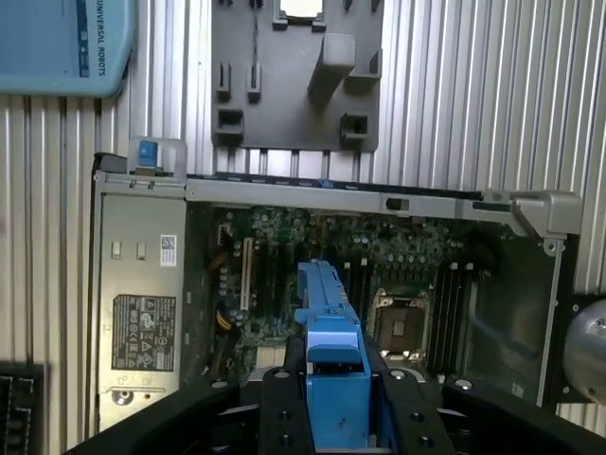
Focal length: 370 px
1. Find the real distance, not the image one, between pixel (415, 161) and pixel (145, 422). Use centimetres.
Roughly 45.8 cm in a straight line.
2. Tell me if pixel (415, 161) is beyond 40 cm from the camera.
yes
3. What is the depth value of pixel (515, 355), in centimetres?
Pixel (515, 355) sits about 38.5 cm away.
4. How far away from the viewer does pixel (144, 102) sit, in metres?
About 0.444 m.
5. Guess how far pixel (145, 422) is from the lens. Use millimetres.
Depth: 82 mm.
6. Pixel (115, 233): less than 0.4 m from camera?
yes
